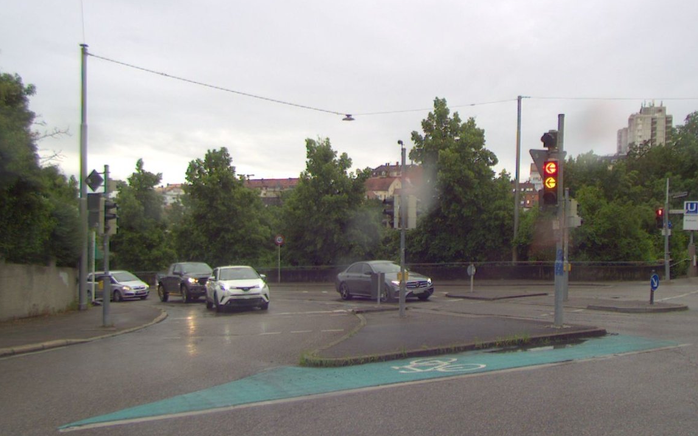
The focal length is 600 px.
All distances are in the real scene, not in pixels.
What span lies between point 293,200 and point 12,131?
25016 millimetres

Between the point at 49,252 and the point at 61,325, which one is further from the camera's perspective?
the point at 49,252

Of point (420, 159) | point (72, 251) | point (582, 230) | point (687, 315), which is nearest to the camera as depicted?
point (687, 315)

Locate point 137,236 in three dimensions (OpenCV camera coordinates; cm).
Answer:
(-1704, 150, 4898)

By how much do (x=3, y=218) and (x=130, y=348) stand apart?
7.74 meters

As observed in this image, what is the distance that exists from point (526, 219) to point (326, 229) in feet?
46.5

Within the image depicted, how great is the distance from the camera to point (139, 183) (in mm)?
50056

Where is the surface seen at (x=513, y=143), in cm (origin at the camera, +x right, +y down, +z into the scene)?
(877, -380, 3184)

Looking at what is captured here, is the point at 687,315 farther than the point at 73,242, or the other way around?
the point at 73,242

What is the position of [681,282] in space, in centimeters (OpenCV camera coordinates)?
(1279, 238, 2243)

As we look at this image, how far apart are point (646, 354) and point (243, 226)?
1500 inches

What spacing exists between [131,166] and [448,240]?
29334 mm

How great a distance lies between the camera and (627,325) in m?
11.6

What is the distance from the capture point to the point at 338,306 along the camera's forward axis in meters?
18.5

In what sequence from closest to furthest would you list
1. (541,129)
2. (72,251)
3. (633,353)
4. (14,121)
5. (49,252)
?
(633,353) < (541,129) < (14,121) < (49,252) < (72,251)

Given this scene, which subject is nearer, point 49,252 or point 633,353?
point 633,353

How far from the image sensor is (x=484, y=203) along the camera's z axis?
110 ft

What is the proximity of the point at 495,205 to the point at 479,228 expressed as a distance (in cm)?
163

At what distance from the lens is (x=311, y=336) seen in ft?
37.0

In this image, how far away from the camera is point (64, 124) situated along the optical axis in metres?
17.8

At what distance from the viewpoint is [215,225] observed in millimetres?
45175

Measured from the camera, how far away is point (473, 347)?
30.6 feet

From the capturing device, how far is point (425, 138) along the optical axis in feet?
112
